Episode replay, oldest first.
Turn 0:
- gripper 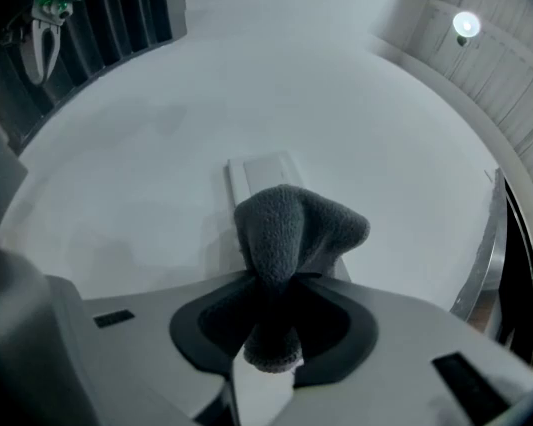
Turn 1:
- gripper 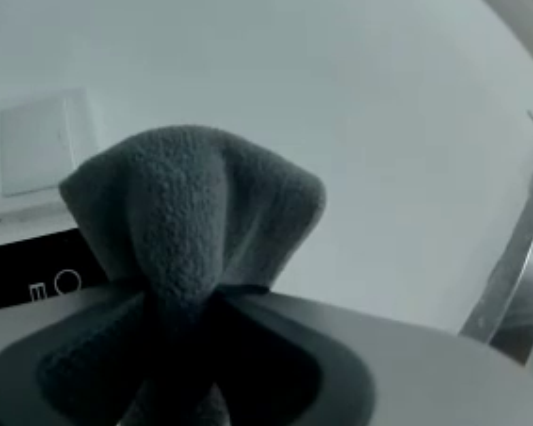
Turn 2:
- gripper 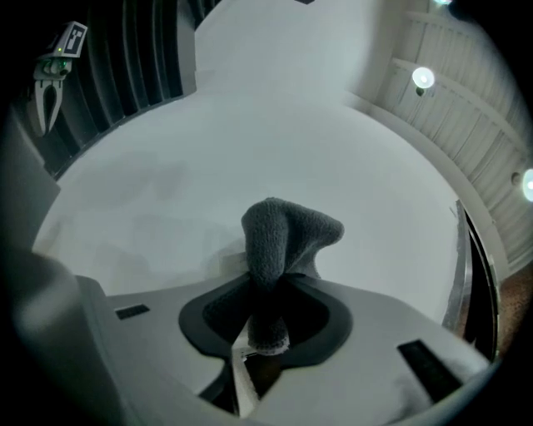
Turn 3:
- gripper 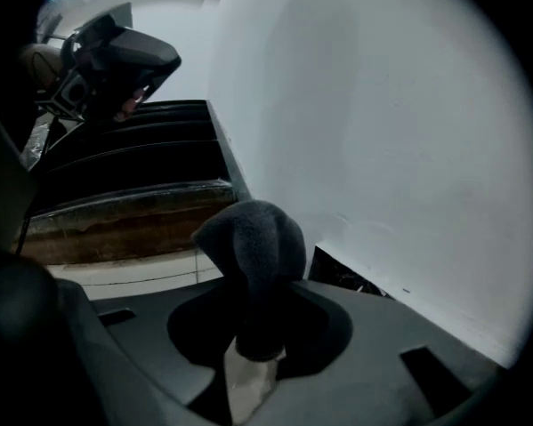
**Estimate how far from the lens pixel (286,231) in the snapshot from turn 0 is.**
0.101 meters

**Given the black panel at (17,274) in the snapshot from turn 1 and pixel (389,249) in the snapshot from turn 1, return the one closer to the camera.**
The black panel at (17,274) in the snapshot from turn 1

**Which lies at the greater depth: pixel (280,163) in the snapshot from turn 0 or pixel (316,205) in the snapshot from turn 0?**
Pixel (280,163) in the snapshot from turn 0

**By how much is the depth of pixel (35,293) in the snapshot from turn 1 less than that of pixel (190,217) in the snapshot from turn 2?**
0.045 meters

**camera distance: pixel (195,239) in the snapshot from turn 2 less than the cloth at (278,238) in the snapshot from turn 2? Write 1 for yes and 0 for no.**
0

